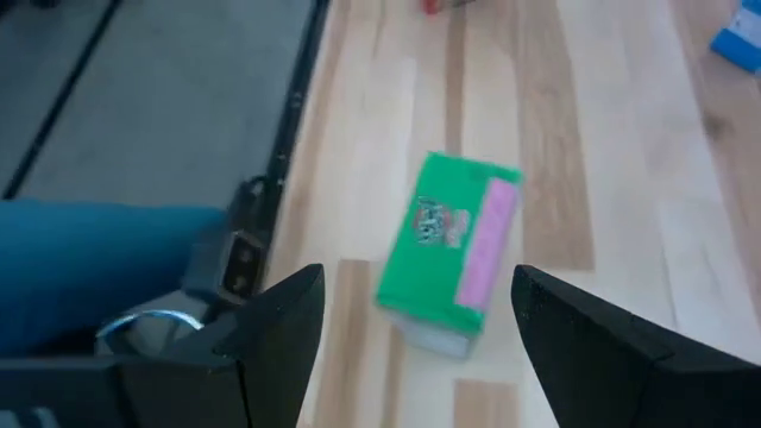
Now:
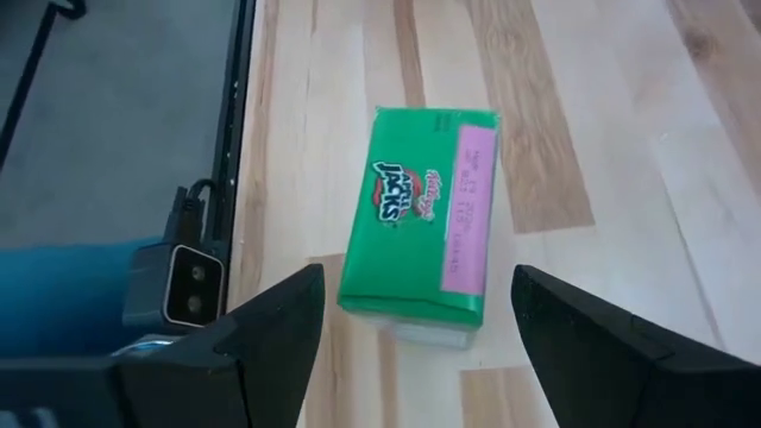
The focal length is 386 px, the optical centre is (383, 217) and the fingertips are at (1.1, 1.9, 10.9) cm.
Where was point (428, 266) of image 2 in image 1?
[447, 283]
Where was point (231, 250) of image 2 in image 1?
[271, 240]
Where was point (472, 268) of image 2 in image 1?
[482, 290]
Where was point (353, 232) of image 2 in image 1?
[394, 247]
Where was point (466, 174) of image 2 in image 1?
[490, 217]
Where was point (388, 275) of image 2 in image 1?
[416, 284]
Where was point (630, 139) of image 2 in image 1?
[640, 202]
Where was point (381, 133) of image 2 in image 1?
[425, 174]
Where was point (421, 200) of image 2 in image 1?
[450, 232]
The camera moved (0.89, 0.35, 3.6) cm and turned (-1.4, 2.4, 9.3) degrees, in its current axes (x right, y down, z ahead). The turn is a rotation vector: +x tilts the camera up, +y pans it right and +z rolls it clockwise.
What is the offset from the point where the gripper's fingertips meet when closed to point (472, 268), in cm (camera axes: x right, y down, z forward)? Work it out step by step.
Match in image 1: (482, 290)
Lens distortion: small
Without the rotation = (482, 290) rotated by (1.4, -2.4, -9.3) degrees = (474, 264)
Shift in y = 264 - 268 = -4 px, too small to triangulate
Depth ≈ 11.1 cm
Right of the camera = (x - centre x) × depth / focal length = (472 - 383) × 11.1 / 386 = 2.6 cm
Down from the camera = (y - centre y) × depth / focal length = (268 - 217) × 11.1 / 386 = 1.5 cm
Offset = (right, down, depth) - fingertips = (2.6, 1.5, 11.1) - (1.1, 1.9, 10.9) = (1.5, -0.4, 0.2) cm
If I closed now, would that point be between the fingertips? yes
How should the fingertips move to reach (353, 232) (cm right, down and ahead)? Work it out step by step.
Match in image 1: (394, 247)
Lens distortion: small
Without the rotation = (394, 247) rotated by (1.4, -2.4, -9.3) degrees = (382, 237)
Shift in x = 382 - 353 = 29 px
Pixels from centre = 382 - 383 = -1 px
Depth = (focal length × move right - pixels from centre × move ahead) / shift = (386 × 0.89 - (-1) × 3.6) / 29 = (343.54 - (-3.6)) / 29 = 347.14 / 29 = 12.0 cm
Right of the camera = (x - centre x) × depth / focal length = (353 - 383) × 12.0 / 386 = -0.9 cm
Down from the camera = (y - centre y) × depth / focal length = (232 - 217) × 12.0 / 386 = 0.5 cm
Offset = (right, down, depth) - fingertips = (-0.9, 0.5, 12.0) - (1.1, 1.9, 10.9) = (-2.0, -1.4, 1.1) cm
If I closed now, would that point be between the fingertips? no
